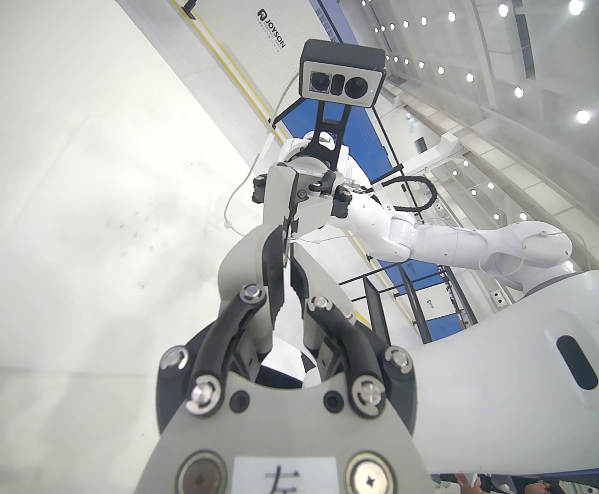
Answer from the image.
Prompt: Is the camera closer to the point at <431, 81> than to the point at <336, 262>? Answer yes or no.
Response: No

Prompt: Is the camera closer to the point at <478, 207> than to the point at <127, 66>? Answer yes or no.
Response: No

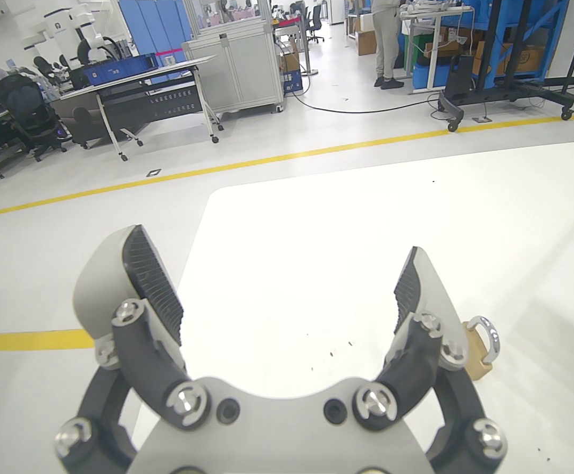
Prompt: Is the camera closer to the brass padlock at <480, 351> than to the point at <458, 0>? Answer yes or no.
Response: Yes

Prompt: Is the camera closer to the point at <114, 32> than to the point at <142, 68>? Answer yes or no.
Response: No

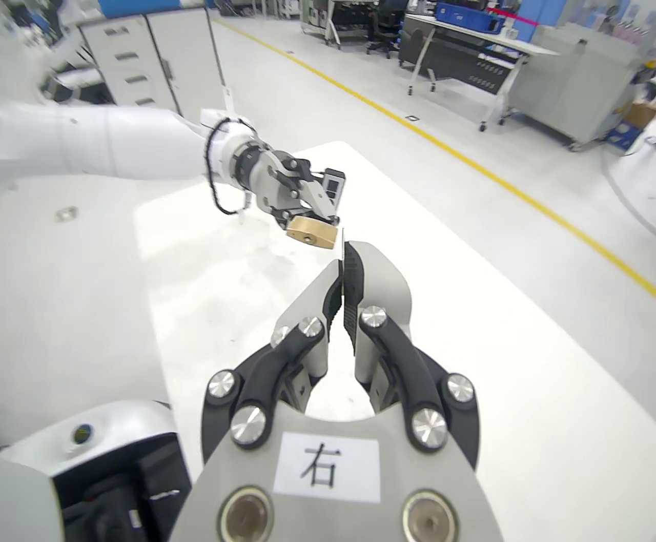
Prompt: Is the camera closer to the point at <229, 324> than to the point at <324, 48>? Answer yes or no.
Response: Yes

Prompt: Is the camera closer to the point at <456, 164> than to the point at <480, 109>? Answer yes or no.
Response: Yes

